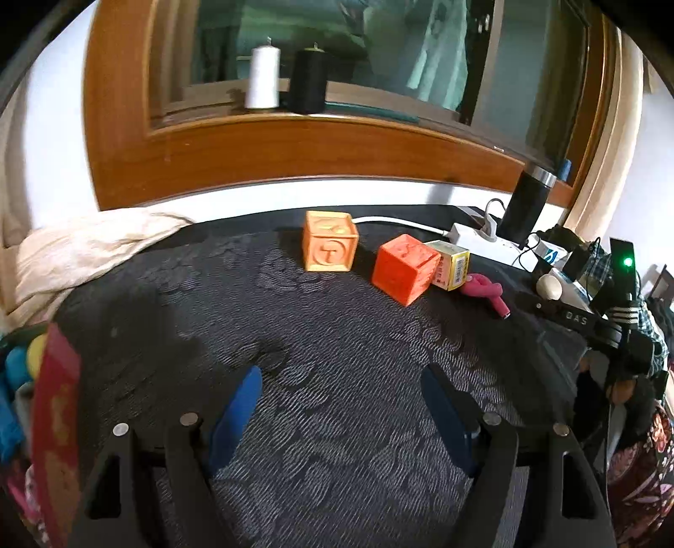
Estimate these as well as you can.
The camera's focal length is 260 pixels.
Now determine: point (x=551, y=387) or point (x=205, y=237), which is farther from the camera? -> Point (x=205, y=237) sits farther back.
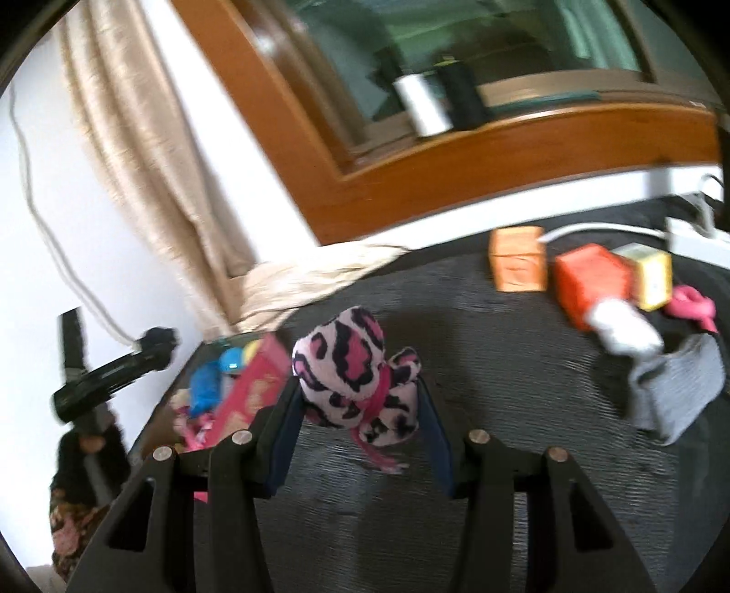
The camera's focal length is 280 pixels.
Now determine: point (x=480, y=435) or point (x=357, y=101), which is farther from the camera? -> Point (x=357, y=101) sits farther back.
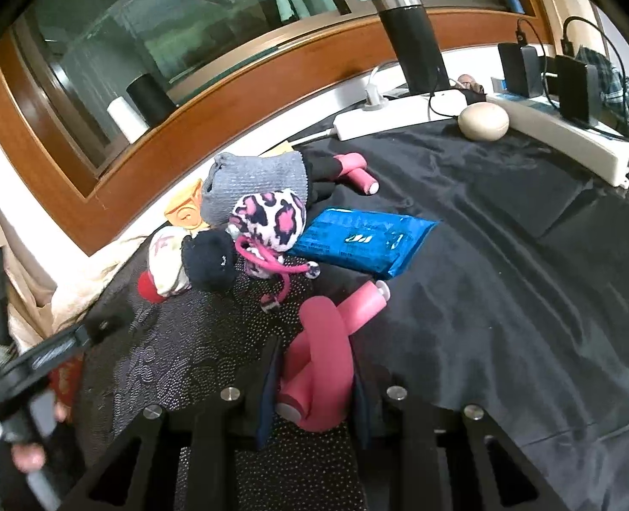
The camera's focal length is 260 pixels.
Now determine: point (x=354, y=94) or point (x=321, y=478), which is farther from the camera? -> Point (x=354, y=94) sits farther back.
